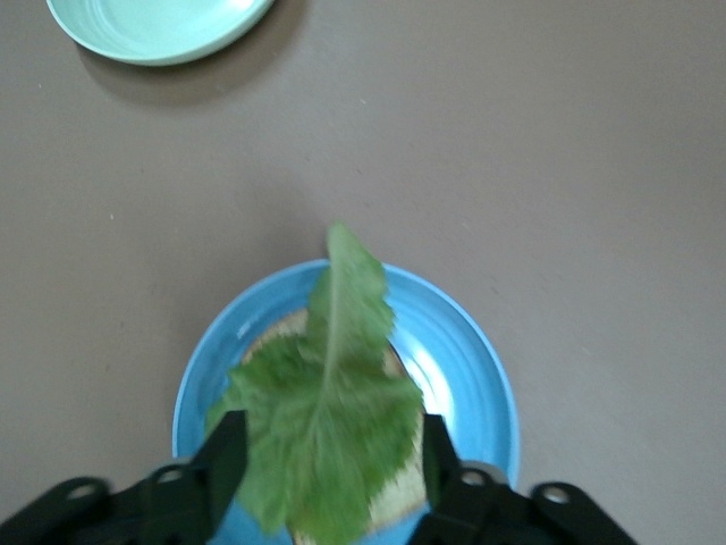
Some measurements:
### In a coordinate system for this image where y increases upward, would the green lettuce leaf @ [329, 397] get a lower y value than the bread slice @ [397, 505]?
no

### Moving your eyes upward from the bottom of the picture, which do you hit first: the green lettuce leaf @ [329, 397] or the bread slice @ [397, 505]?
the bread slice

